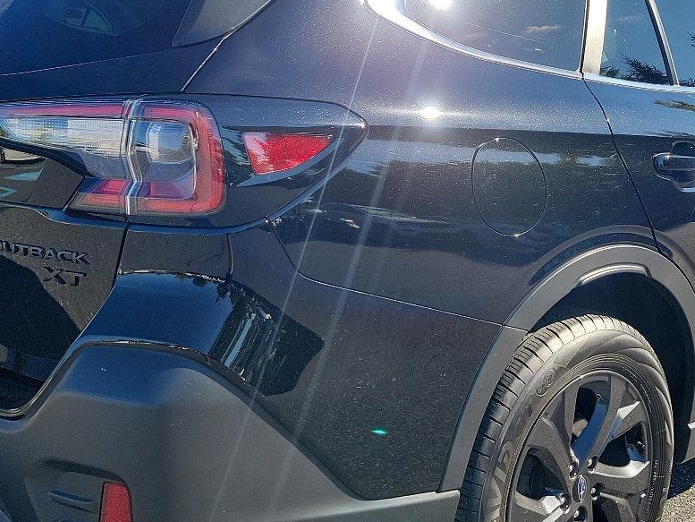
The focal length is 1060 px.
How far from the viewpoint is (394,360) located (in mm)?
2070

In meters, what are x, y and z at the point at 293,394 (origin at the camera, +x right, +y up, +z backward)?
(-0.10, -0.24, -1.94)

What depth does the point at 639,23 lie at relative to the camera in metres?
2.71

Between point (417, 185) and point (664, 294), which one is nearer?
point (417, 185)

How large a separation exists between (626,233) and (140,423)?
124 cm

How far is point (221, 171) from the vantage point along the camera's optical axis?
188 centimetres

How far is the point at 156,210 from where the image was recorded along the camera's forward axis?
1878mm

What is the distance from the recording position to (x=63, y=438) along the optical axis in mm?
1891

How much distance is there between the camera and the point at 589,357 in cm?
242

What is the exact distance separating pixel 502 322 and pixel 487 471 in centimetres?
32

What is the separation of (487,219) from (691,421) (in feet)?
3.51

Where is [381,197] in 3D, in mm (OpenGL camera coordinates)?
(65, 120, -2023)

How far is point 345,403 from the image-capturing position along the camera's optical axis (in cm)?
202

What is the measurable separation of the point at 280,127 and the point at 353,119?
16 cm

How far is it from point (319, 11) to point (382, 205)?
0.40 m

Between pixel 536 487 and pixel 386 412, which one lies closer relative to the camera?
pixel 386 412

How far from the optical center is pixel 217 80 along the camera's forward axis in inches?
75.8

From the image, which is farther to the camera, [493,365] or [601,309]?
[601,309]

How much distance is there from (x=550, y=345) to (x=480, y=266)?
30 centimetres

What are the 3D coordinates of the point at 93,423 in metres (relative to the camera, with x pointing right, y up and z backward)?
(-0.44, -0.28, -1.86)

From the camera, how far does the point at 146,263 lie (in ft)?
6.15
